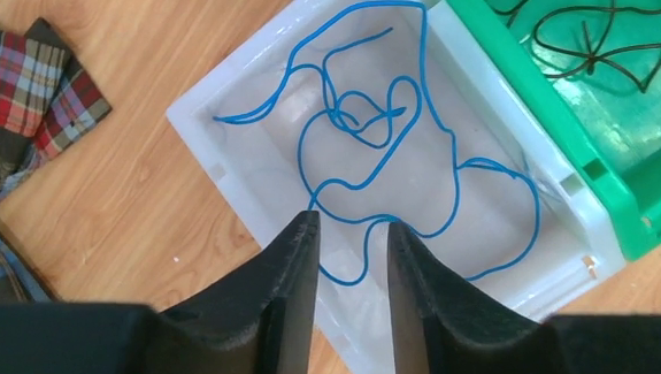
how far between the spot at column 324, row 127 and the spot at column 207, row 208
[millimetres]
88 mm
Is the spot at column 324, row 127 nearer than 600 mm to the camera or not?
Yes
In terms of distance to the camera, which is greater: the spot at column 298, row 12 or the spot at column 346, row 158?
The spot at column 346, row 158
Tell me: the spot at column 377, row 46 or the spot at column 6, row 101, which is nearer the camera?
The spot at column 377, row 46
